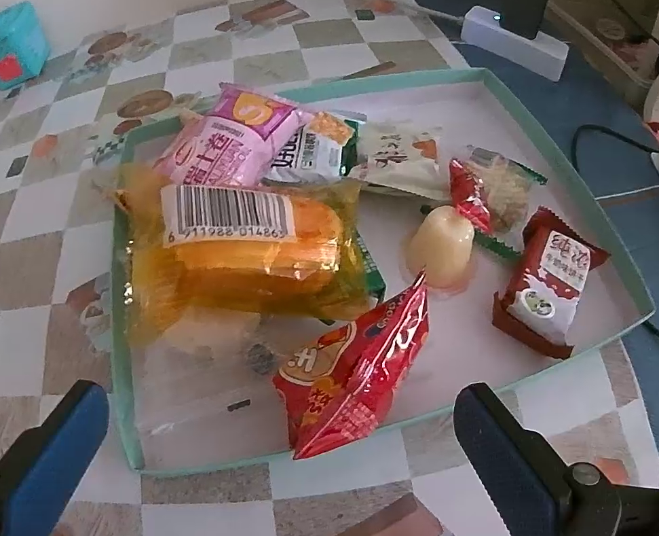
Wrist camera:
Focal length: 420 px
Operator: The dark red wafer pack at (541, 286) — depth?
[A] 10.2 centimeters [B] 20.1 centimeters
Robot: B
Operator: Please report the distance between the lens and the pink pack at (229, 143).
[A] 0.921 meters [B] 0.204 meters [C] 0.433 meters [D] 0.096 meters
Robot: B
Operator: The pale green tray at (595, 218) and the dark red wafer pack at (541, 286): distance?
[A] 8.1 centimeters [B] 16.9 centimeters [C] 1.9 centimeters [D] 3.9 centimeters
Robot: A
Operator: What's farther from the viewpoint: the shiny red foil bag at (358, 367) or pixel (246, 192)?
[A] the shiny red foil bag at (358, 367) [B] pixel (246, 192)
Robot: B
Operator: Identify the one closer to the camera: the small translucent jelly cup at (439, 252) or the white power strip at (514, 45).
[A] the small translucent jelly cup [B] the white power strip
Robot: A
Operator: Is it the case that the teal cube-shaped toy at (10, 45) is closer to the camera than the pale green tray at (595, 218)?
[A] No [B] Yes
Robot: A
